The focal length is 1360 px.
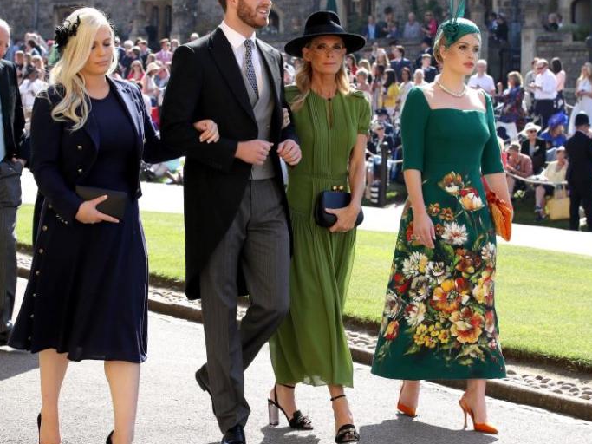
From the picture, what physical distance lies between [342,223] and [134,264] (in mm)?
1175

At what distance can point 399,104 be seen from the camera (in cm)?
2396

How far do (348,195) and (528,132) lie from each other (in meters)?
14.9

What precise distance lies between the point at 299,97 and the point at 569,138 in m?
12.8

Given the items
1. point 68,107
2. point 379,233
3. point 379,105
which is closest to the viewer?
point 68,107

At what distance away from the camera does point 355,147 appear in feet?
22.1

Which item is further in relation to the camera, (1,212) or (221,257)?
(1,212)

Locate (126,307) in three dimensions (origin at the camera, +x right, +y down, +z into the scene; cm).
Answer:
(-72, 36, 577)

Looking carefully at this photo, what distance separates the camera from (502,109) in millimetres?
23606

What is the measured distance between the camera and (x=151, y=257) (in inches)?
501

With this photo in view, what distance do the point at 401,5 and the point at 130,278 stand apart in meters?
34.1

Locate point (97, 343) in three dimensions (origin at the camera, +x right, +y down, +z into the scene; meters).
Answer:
(-0.83, 0.51, 5.70)

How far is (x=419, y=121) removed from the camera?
6.84 m

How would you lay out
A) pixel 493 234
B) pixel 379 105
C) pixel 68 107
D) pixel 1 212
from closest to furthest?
pixel 68 107 → pixel 493 234 → pixel 1 212 → pixel 379 105

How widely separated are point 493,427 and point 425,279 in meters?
0.80

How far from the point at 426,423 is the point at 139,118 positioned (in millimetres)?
2181

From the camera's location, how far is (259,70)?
6322mm

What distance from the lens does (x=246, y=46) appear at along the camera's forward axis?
6.30 m

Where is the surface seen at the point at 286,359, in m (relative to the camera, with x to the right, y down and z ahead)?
(-0.05, 0.67, 6.61)

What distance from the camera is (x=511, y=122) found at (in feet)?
76.4

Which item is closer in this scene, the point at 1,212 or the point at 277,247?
the point at 277,247

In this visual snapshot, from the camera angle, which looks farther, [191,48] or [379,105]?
[379,105]

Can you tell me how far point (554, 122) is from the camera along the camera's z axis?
22073mm
